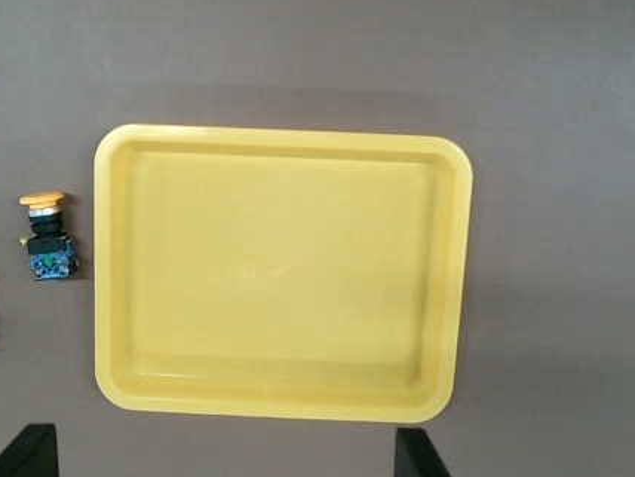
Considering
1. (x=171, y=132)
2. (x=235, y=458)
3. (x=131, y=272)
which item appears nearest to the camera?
(x=171, y=132)

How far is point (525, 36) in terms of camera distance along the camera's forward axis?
0.528 meters

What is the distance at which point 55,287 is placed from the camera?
536 mm

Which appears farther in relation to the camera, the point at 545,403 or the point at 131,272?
the point at 545,403

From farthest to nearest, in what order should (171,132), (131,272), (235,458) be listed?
1. (235,458)
2. (131,272)
3. (171,132)

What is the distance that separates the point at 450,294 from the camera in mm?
535

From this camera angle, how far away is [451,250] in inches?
20.82

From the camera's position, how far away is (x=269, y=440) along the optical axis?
0.570m

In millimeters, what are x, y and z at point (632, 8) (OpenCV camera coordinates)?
(280, -206, 530)

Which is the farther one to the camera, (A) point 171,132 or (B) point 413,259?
(B) point 413,259

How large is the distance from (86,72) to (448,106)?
1.092 feet

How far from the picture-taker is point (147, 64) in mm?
511

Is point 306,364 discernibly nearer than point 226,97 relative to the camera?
No

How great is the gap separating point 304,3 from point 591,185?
1.024ft

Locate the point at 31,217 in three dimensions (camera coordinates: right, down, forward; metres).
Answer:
(-0.259, -0.019, 0.499)

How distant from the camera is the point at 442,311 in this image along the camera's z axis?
21.16 inches

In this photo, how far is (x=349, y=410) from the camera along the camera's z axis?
1.789ft

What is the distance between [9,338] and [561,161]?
1.816ft

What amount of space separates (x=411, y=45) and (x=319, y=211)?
0.171 meters

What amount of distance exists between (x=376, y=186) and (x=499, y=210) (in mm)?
117

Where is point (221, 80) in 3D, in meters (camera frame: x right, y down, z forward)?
(-0.088, -0.144, 0.517)

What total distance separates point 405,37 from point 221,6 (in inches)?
6.61

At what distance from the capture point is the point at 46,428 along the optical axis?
0.142m
